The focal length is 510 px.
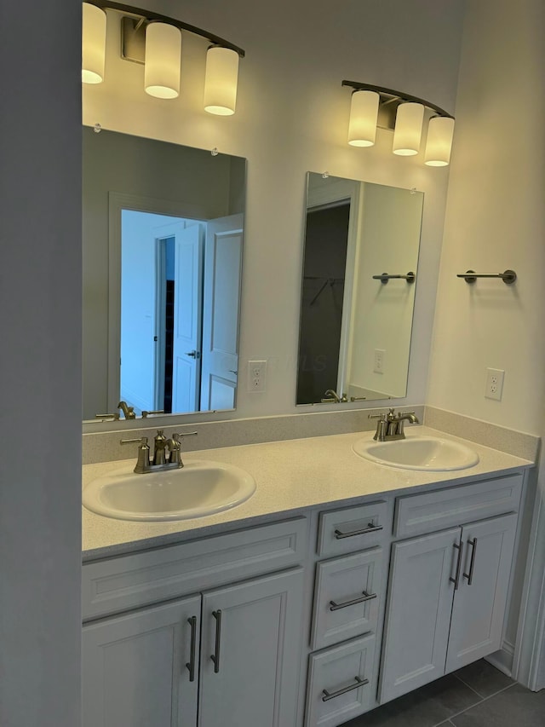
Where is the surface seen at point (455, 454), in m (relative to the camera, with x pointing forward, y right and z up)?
(2.00, 0.72, -0.36)

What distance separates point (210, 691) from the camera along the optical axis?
132 centimetres

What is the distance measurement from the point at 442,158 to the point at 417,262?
421 millimetres

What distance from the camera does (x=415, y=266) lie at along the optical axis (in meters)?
2.22

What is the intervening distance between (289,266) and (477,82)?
1127 mm

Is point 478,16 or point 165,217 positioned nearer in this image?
point 165,217

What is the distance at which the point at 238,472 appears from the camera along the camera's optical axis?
1536 mm

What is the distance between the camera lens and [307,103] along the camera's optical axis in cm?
183

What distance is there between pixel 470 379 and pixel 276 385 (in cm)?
85

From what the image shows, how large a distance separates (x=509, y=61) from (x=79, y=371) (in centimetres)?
205

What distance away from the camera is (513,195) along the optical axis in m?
1.95

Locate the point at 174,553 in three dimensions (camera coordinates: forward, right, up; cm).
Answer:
(120, -23, -45)

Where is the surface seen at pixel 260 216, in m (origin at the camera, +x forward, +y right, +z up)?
(1.80, -0.04, 0.52)

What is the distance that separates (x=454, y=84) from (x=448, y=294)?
887mm

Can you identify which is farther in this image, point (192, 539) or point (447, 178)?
point (447, 178)

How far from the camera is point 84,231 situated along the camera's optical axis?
1.50 metres

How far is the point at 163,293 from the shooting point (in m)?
1.67

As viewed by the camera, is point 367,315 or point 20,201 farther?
point 367,315

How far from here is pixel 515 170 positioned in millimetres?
1940

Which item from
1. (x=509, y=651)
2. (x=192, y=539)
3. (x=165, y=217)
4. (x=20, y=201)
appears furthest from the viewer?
(x=509, y=651)

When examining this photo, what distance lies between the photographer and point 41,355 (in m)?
0.72

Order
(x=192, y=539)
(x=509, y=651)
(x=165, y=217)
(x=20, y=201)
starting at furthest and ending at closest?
1. (x=509, y=651)
2. (x=165, y=217)
3. (x=192, y=539)
4. (x=20, y=201)

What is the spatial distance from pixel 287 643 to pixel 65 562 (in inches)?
34.6
